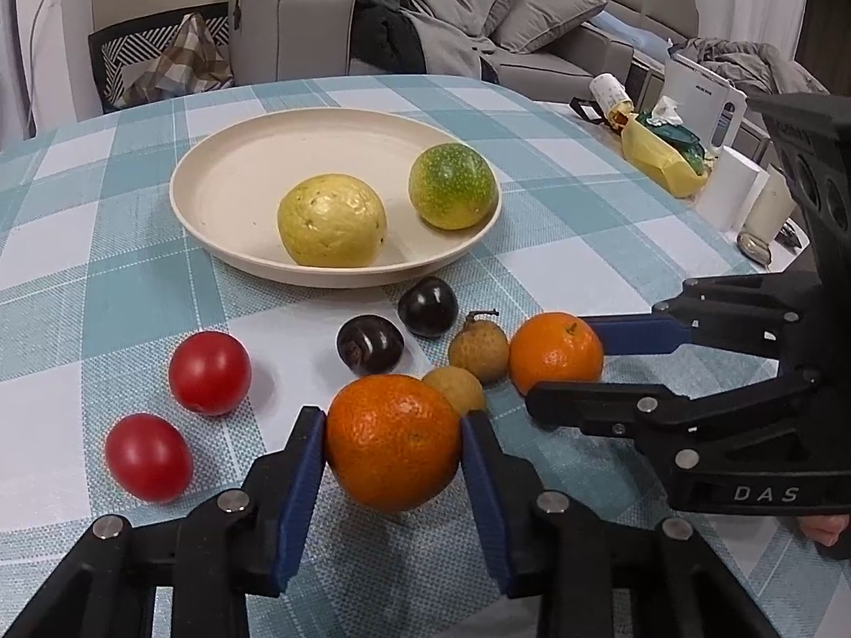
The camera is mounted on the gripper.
[request] How wide is the yellow fruit @ column 331, row 219, so I know how far to open the claw? In centimeters, please.
[reply] 4.8 cm
[request] please estimate depth for the plate
In centimeters, please.
[reply] 25.8 cm
[request] Camera distance of the yellow fruit @ column 331, row 219? In centimeters, please.
[reply] 17.3 cm
[request] What's the camera's distance to the green fruit @ column 451, row 187? In centimeters, please.
[reply] 21.5 cm
[request] I'd like to know the distance between the plate @ column 238, row 178 and the green fruit @ column 451, row 187. In centimeters, please.
[reply] 14.0 cm
